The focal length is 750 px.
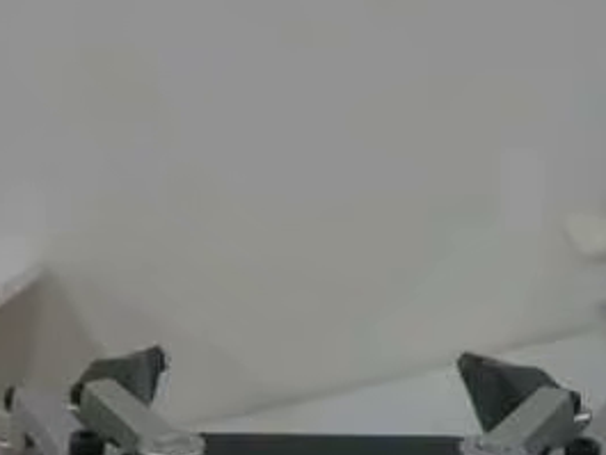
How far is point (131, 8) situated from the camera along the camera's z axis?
0.697 meters

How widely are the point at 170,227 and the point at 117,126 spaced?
0.362 feet

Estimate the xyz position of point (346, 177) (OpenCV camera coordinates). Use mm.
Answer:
(40, -49, 716)

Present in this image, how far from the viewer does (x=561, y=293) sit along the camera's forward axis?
2.375ft

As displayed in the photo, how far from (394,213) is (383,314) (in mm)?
100

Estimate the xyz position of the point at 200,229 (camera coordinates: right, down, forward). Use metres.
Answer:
(-0.102, 0.001, 0.736)

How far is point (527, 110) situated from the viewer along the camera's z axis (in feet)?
2.272

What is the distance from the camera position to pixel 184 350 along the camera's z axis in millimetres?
764

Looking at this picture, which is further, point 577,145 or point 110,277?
point 110,277

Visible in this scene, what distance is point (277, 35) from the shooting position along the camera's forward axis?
2.275 feet

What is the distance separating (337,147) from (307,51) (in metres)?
0.094

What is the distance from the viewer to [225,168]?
72.2 cm

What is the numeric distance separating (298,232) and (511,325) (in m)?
0.223

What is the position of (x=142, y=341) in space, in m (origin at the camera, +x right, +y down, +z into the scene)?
(-0.163, 0.114, 0.765)

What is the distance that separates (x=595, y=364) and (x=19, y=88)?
590mm

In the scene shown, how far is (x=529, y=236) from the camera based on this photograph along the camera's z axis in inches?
28.17

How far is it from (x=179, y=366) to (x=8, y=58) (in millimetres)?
349

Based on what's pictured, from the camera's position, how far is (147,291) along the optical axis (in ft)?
2.473

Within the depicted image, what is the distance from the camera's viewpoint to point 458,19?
0.680 meters
